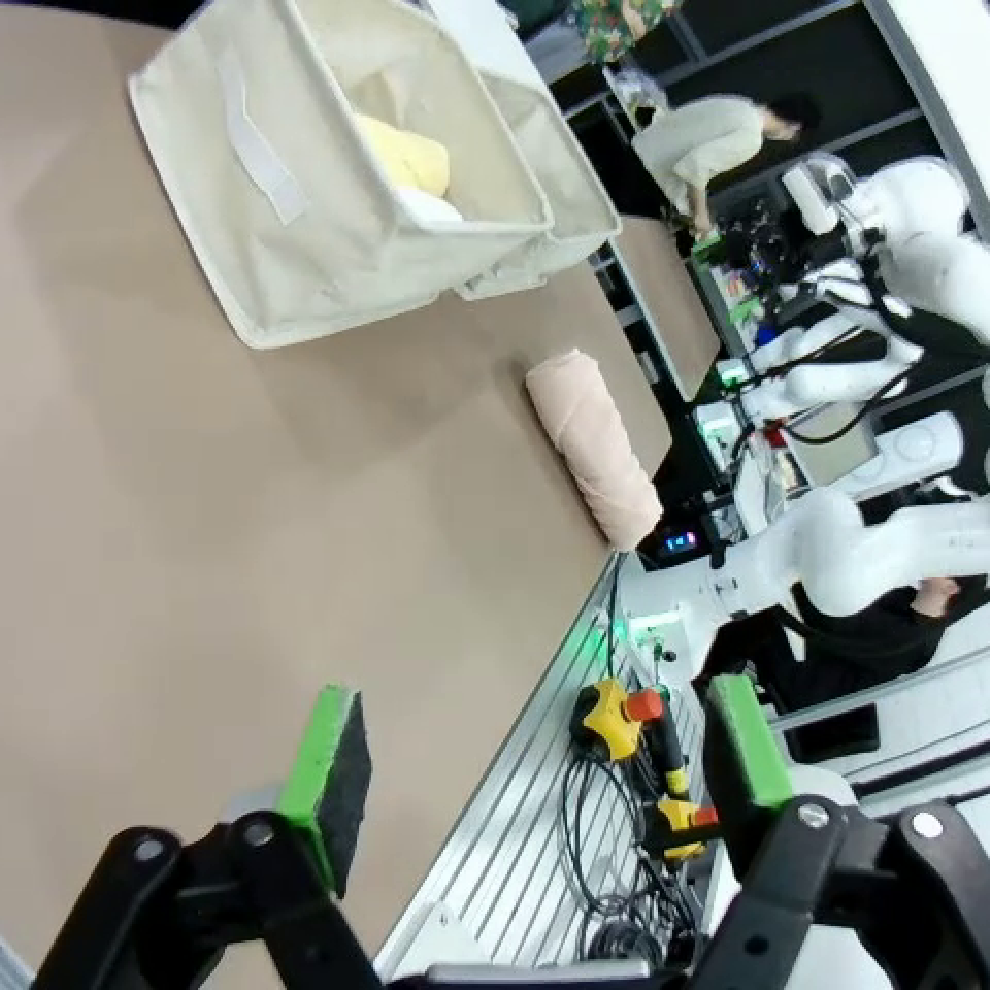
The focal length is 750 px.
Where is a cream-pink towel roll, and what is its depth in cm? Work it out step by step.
Location: (566, 386)
Edge pixels: (553, 358), (638, 543)
Size in pixels = sqrt((638 - 553)**2 + (543 - 358)**2) = 204 px
Real size ~ 21.4 cm
Depth = focal length * real size / size in pixels = 750 * 21.4 / 204 = 78.7 cm
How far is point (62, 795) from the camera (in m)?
0.24
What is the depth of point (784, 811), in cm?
10.1
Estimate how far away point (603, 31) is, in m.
2.77
